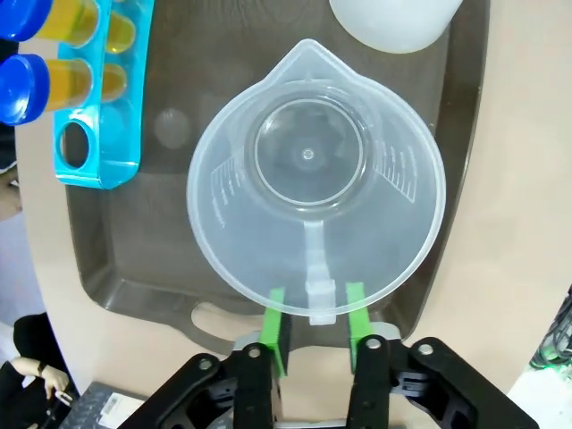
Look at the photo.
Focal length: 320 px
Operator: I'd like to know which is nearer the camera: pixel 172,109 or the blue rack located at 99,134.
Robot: I'd say the blue rack located at 99,134.
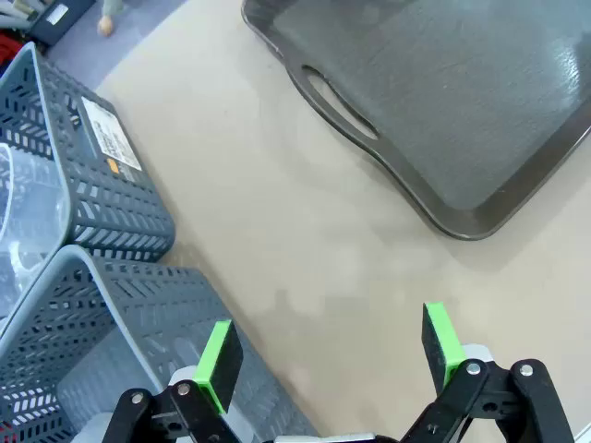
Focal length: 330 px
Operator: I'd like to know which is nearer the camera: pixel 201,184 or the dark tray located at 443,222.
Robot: I'd say the dark tray located at 443,222.
